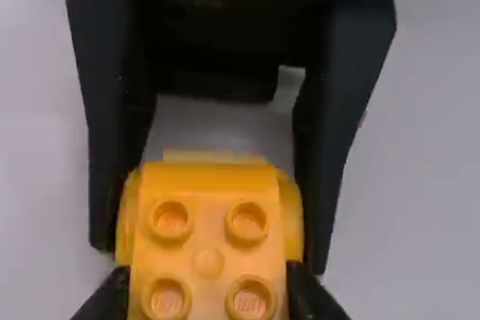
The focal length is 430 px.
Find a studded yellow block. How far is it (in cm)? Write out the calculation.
Location: (209, 234)
Edge pixels: (131, 274), (285, 274)
Span in pixels = 285 - 131 = 154 px
Physical span ~ 3.2 cm
Depth = focal length * physical span / span in pixels = 430 * 3.2 / 154 = 8.9 cm
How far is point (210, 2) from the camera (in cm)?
13.6
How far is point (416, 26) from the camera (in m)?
0.230
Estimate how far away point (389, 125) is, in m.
0.188
